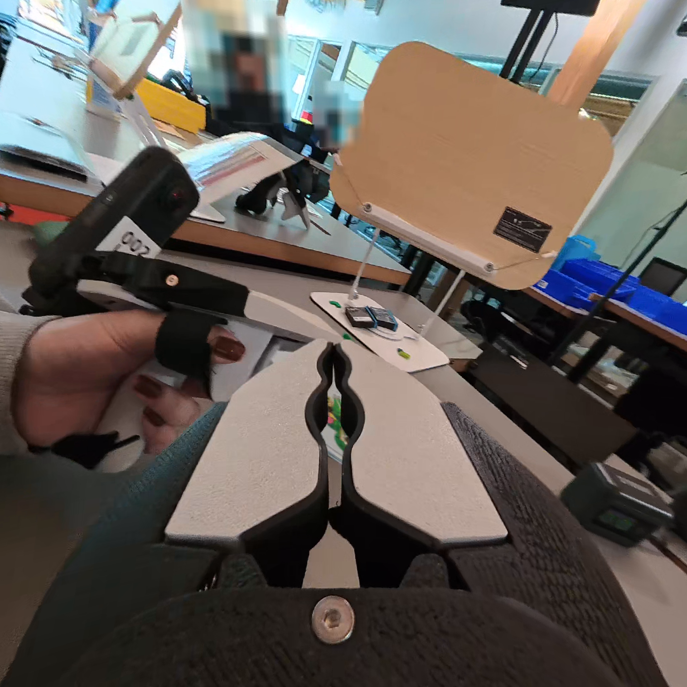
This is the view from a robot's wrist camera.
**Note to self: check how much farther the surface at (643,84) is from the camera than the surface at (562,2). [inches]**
104.4 inches.

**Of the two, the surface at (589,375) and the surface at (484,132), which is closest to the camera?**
The surface at (484,132).

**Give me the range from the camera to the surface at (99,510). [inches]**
7.9 inches.

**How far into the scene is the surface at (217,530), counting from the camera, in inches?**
2.5 inches.

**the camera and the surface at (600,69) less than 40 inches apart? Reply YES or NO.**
NO.

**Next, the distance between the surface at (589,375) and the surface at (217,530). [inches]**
165.5 inches.

